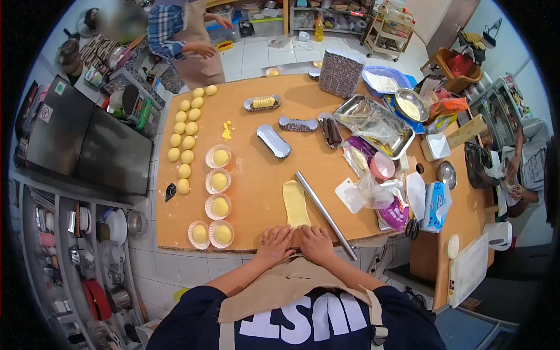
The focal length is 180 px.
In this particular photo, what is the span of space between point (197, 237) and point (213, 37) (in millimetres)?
2352

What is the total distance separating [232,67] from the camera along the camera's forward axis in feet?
5.401

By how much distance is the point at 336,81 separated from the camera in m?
0.604

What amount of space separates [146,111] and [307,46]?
1908 millimetres

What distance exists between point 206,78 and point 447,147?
132.5cm

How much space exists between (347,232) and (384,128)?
422mm

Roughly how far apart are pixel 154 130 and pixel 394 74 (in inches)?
83.58

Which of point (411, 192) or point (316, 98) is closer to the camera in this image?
point (411, 192)

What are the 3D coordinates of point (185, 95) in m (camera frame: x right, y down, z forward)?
(-0.460, -0.402, 0.678)

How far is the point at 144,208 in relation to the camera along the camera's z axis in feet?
4.182

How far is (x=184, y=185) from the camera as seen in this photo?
0.601m

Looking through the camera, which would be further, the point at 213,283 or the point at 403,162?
the point at 403,162

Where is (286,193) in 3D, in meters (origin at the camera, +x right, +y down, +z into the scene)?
(0.008, 0.038, 0.597)

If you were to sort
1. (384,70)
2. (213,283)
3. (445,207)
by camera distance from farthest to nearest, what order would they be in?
(384,70)
(445,207)
(213,283)

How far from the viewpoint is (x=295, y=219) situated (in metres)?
0.577

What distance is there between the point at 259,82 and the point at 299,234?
65.1cm

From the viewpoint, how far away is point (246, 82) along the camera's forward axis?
2.318 ft

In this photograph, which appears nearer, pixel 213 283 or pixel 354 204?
pixel 213 283

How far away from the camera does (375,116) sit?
0.606 metres

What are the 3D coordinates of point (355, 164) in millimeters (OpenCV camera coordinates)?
(254, -60, 605)

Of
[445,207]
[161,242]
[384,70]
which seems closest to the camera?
[445,207]

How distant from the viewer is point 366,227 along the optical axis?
1.829 feet

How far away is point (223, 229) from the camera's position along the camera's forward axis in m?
0.560
